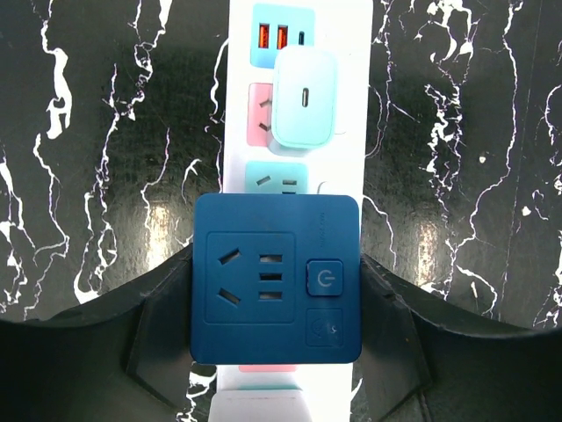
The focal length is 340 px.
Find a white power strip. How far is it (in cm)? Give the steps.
Pixel: (335, 164)
Opposite edges: (226, 98), (366, 104)
Span in the image = √((366 − 226)² + (104 − 98)²) = 140 px
True span ≈ 7.9 cm
Distance from the camera = focal length × true span / span in the image = 340 × 7.9 / 140 = 19.2 cm
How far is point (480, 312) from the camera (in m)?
0.24
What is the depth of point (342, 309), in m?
0.12
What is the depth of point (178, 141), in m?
0.21
